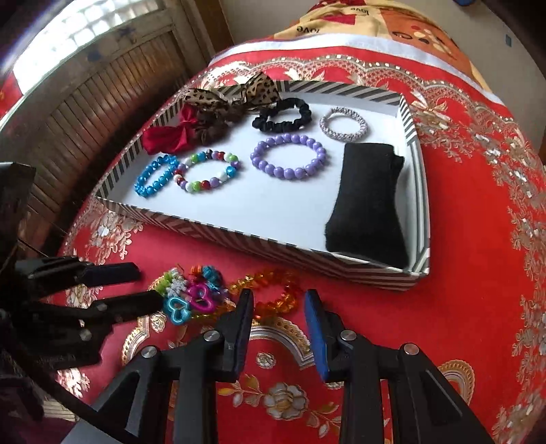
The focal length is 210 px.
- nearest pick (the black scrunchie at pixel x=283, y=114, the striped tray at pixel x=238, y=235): The striped tray.
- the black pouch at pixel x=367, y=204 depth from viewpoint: 11.7cm.
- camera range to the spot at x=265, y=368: 11.6cm.
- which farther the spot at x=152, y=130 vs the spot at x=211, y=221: The spot at x=152, y=130.
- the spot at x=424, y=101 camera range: 21.2cm.
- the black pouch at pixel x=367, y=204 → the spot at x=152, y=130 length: 27.2cm.
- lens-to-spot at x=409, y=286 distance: 10.2cm.
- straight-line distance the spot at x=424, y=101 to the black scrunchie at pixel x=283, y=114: 23.5cm.
